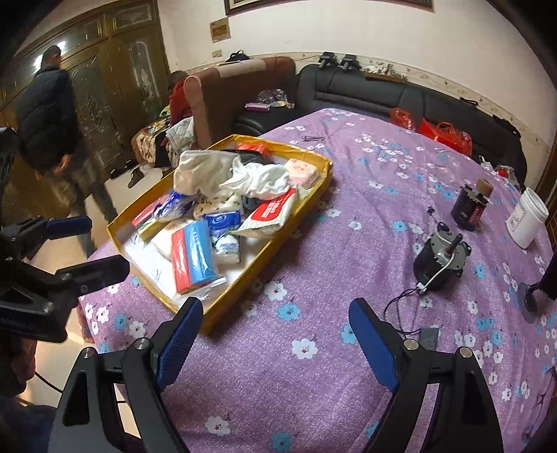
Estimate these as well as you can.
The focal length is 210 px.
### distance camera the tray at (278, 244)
10.2 in

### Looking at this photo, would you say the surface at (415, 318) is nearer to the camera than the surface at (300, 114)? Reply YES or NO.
YES

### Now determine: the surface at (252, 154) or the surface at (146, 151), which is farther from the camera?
The surface at (146, 151)

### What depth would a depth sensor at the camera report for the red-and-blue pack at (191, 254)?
8.9 in

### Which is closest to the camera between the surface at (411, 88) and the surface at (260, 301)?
The surface at (260, 301)

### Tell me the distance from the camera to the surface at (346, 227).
11.5 in

